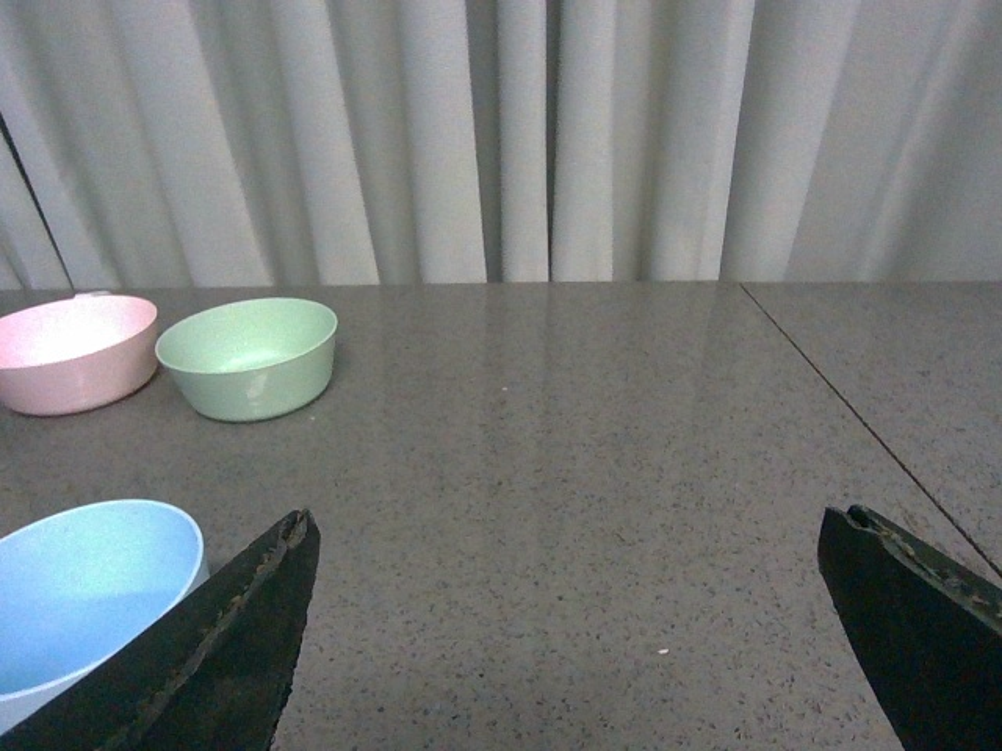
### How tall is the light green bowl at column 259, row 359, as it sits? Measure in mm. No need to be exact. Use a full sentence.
The light green bowl at column 259, row 359 stands 46 millimetres high.

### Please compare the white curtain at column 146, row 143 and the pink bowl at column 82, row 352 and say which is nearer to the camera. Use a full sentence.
Comparing how far the white curtain at column 146, row 143 and the pink bowl at column 82, row 352 are from the camera, the nearer is the pink bowl.

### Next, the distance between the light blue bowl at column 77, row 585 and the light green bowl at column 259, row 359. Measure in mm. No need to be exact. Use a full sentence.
Taking depth into account, the light blue bowl at column 77, row 585 and the light green bowl at column 259, row 359 are 275 millimetres apart.

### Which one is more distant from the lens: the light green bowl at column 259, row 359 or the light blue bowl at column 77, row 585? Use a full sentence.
As for the light green bowl at column 259, row 359 and the light blue bowl at column 77, row 585, the farther away is the light green bowl.

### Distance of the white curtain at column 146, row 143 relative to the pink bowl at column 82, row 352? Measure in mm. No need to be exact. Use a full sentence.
The Euclidean distance from the pink bowl at column 82, row 352 to the white curtain at column 146, row 143 measures 229 millimetres.

